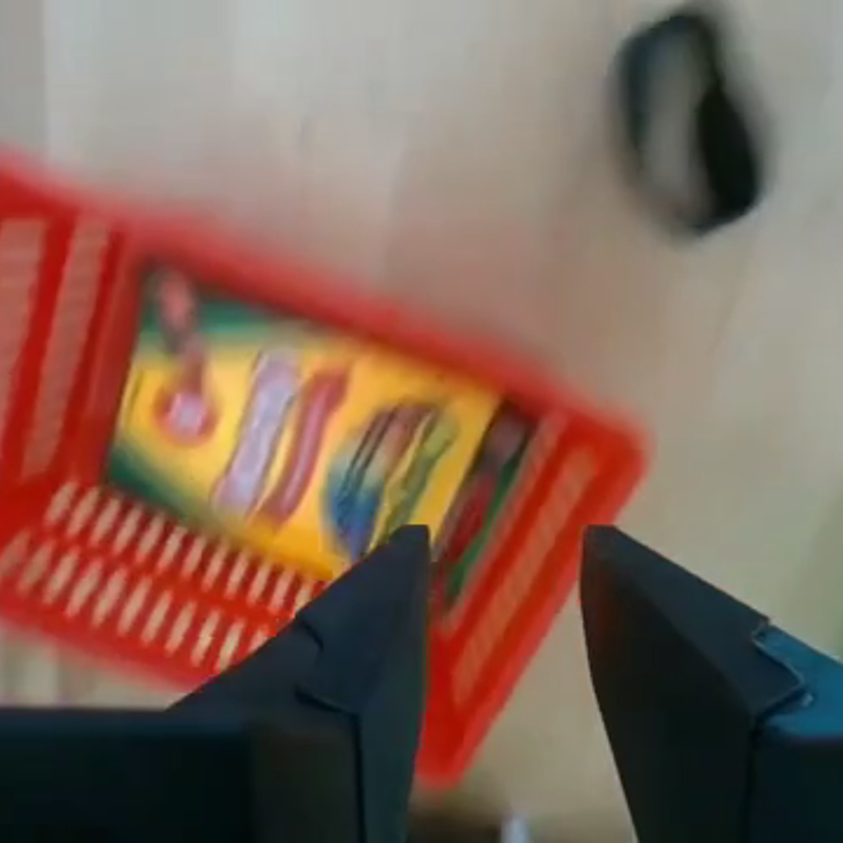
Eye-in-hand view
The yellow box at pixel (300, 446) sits 12 cm from the gripper's fingertips.
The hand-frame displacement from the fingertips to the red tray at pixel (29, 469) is 12 cm to the left, 3 cm down and 10 cm forward.
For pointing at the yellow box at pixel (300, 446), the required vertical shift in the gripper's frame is down.
